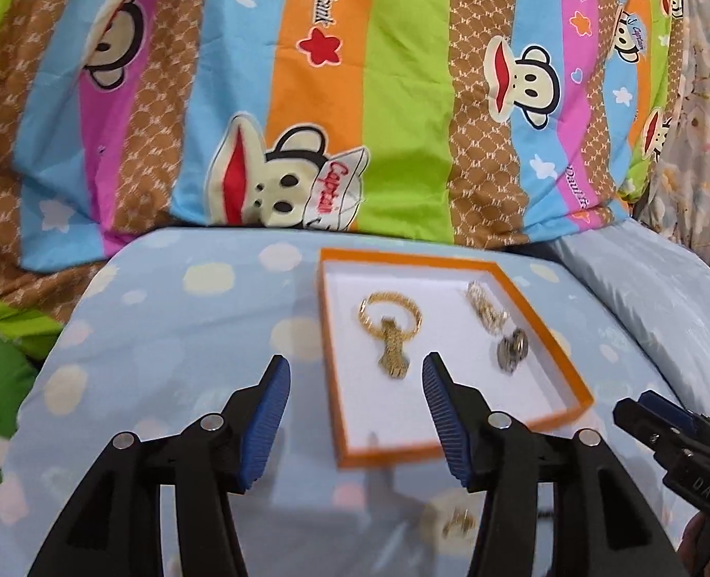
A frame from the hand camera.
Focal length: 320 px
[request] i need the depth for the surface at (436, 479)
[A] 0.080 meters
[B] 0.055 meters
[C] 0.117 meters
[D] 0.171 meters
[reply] D
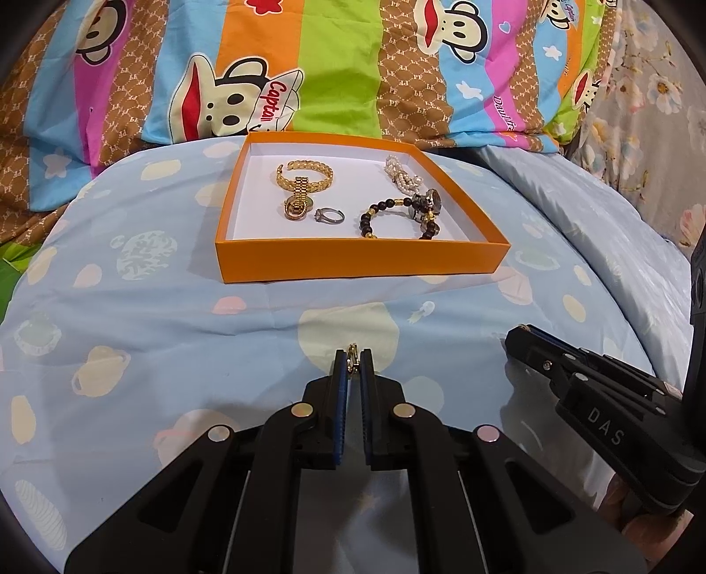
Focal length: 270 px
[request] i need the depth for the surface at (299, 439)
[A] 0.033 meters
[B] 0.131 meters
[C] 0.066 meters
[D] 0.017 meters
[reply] C
